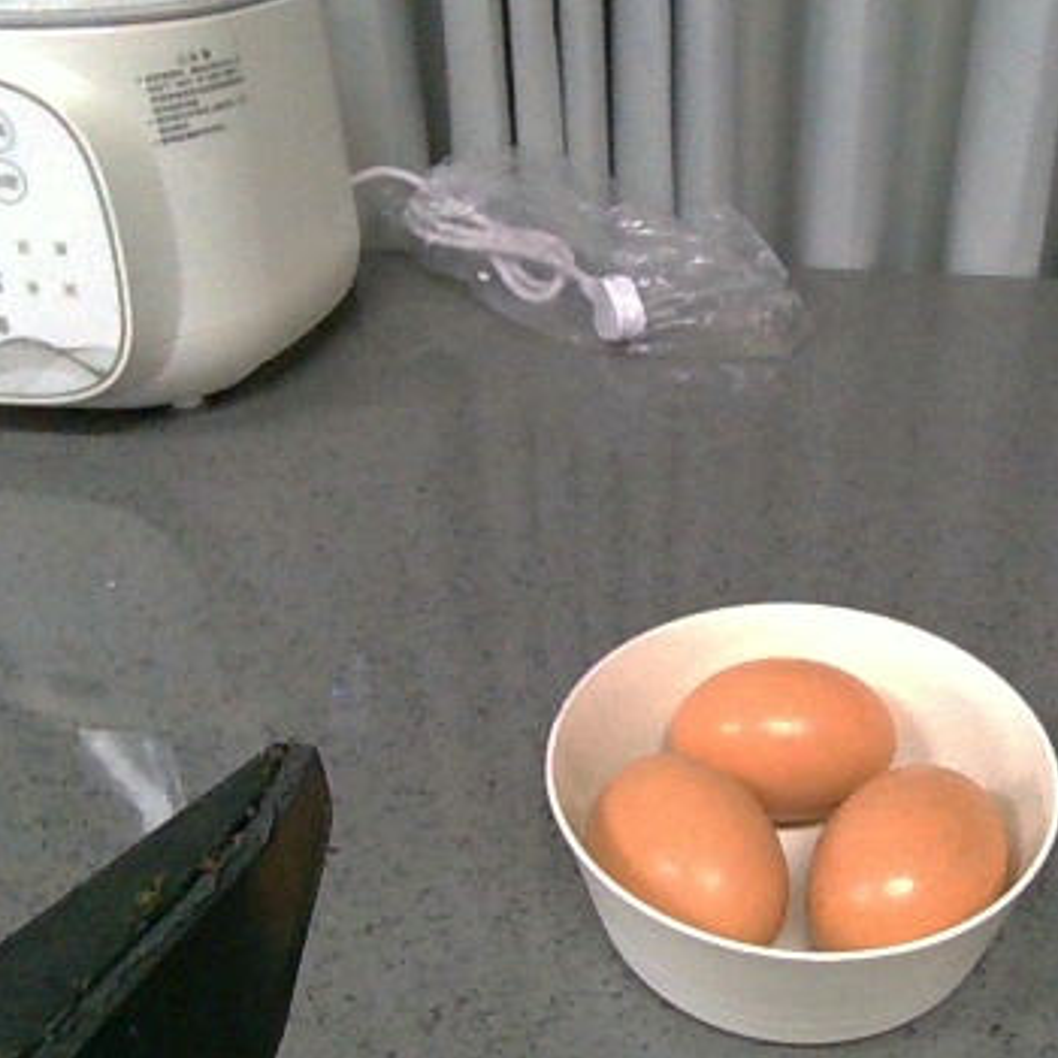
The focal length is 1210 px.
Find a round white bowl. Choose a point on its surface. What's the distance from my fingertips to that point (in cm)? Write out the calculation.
Where the fingertips would meet: at (791, 790), depth ≈ 10.0 cm
Round white bowl: at (787, 999), depth ≈ 24.7 cm
Ahead = object depth - fingertip depth = 24.7 - 10.0 = 14.7 cm
Right of the fingertips ≈ 1.1 cm
Down from the fingertips ≈ 7.6 cm
Total distance = √(ahead² + right² + down²) = √(14.7² + 1.1² + 7.6²) = 16.6 cm
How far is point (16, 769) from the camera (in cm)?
33.6
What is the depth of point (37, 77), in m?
0.42
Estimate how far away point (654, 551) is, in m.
0.44
